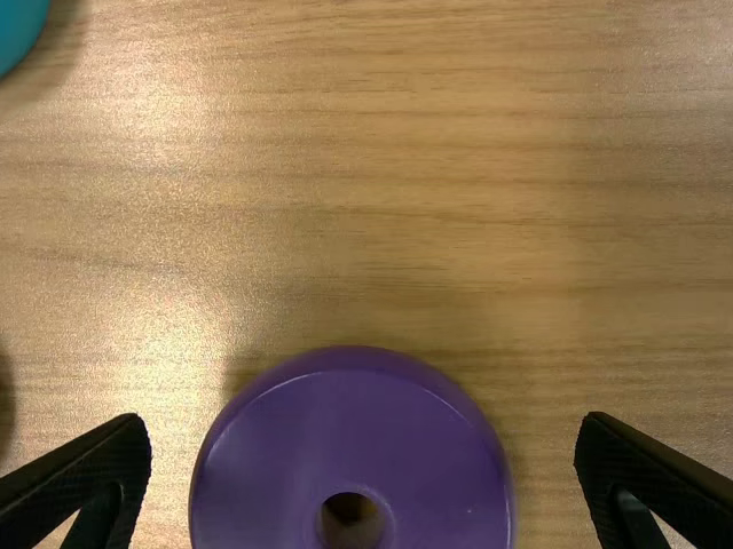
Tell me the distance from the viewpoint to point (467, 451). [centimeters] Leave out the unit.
9.9

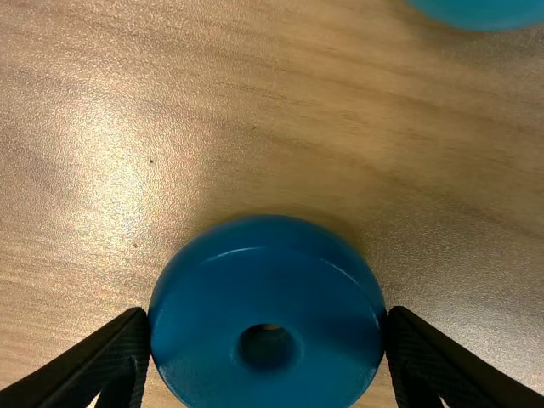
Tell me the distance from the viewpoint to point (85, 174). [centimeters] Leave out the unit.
9.4

